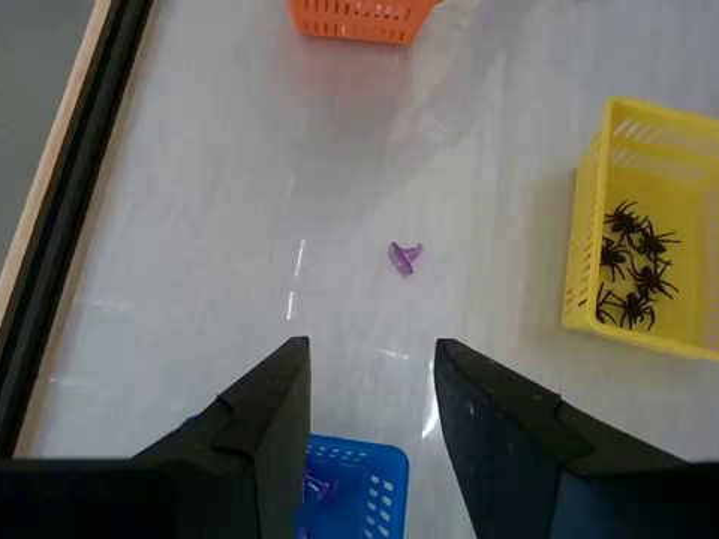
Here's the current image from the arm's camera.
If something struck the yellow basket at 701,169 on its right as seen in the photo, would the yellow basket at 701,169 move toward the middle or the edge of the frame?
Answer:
the middle
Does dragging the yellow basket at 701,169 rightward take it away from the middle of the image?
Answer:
yes
